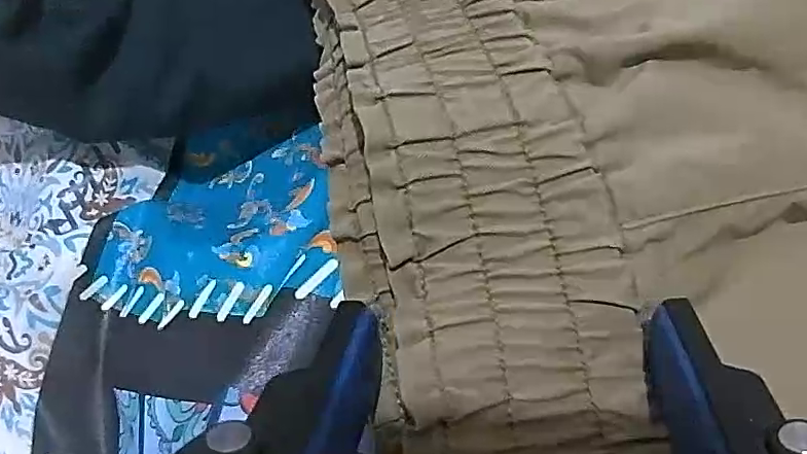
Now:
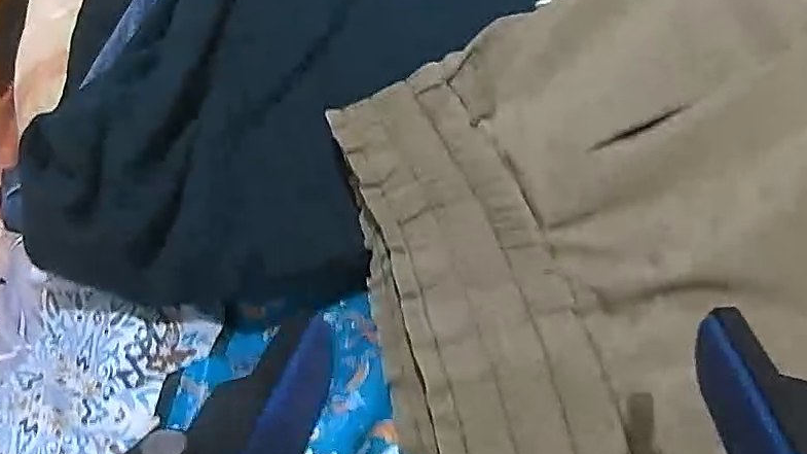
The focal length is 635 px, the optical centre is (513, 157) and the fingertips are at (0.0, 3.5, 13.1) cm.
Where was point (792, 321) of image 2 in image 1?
[793, 108]
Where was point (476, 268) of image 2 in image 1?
[437, 36]
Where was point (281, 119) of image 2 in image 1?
out of view
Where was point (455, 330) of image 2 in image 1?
[409, 90]
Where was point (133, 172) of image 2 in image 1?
out of view
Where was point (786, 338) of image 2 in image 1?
[789, 125]
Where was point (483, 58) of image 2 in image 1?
out of view
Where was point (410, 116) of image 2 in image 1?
out of view
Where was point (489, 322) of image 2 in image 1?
[449, 81]
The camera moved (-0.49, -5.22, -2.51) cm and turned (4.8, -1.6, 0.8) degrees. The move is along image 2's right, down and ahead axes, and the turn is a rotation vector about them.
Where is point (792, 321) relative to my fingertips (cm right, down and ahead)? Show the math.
Same point in image 1: (793, 108)
Lens distortion: too large to triangulate
Estimated depth ~ 17.7 cm
Right of the camera ~ 8.5 cm
Down from the camera ~ 5.0 cm
Offset = (right, down, depth) - fingertips = (8.5, 5.0, 17.7) - (0.0, 3.5, 13.1) = (8.5, 1.5, 4.6) cm
Would the fingertips close on that exact spot? no
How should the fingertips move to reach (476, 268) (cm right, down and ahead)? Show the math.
Same point in image 1: (437, 36)
Lens distortion: small
Corrected for the turn = (437, 36) rotated by (-4.8, 1.6, -0.8) degrees = (454, 92)
Parallax in y = 92 - 268 = -176 px
Pixels from centre = 92 - 157 = -65 px
Depth = (focal length * move down - pixels from centre * move ahead) / parallax = (635 * (-5.22) - (-65) * (-2.51)) / (-176) = (-3314.7 - 163.15) / (-176) = -3477.85 / (-176) = 19.8 cm
Right of the camera = (x - centre x) * depth / focal length = (476 - 513) * 19.8 / 635 = -1.2 cm
Down from the camera = (y - centre y) * depth / focal length = (268 - 157) * 19.8 / 635 = 3.5 cm
Offset = (right, down, depth) - fingertips = (-1.2, 3.5, 19.8) - (0.0, 3.5, 13.1) = (-1.2, 0.0, 6.7) cm
Would the fingertips close on that exact spot? no
